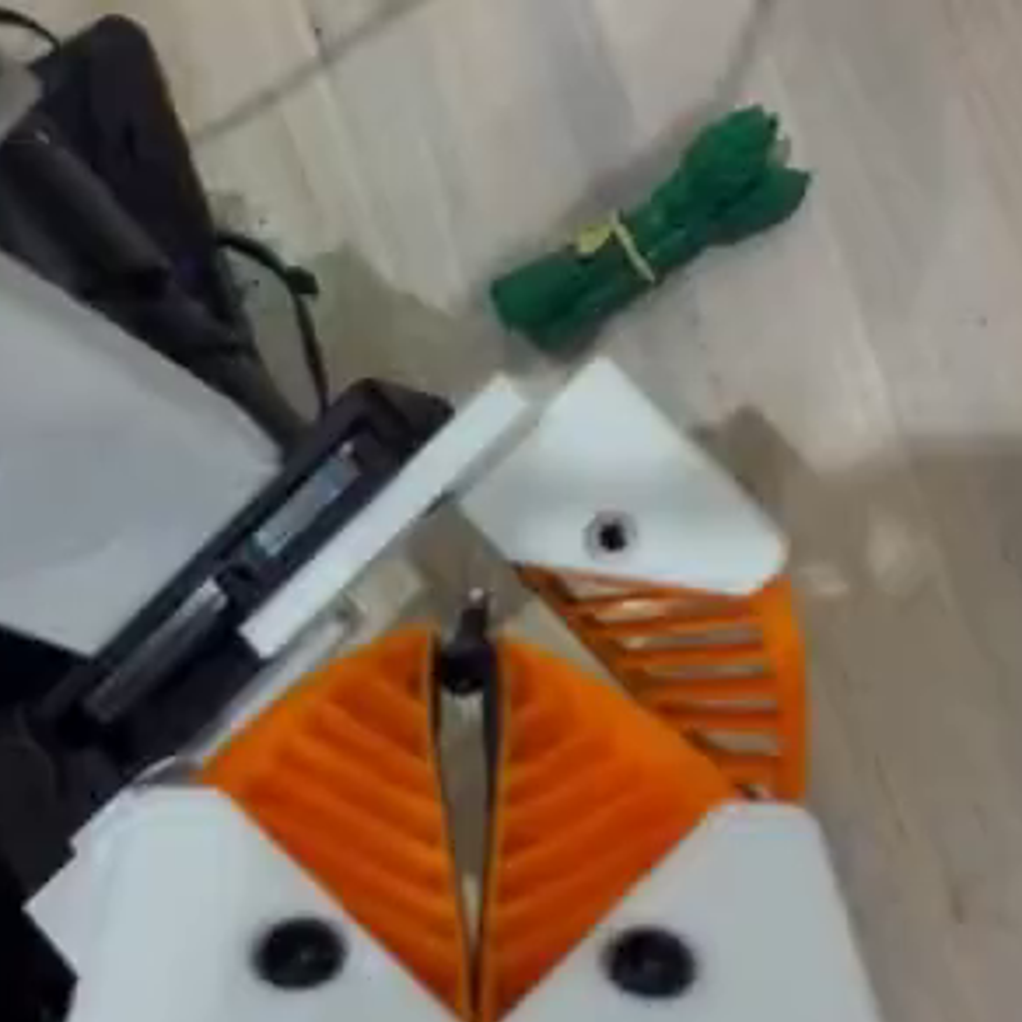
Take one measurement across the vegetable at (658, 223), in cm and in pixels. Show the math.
True size ≈ 10.1 cm
Opposite edges: (498, 319), (787, 148)
Apparent size = √((787 - 498)² + (319 - 148)²) = 336 px
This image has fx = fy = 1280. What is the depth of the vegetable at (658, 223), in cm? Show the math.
Depth = focal length × true size / apparent size = 1280 × 10.1 / 336 = 38.5 cm
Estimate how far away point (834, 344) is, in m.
0.391
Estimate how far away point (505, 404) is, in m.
0.231
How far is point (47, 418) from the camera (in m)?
0.209
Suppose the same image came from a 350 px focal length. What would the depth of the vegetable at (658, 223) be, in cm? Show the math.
Depth = focal length × true size / apparent size = 350 × 10.1 / 336 = 10.5 cm
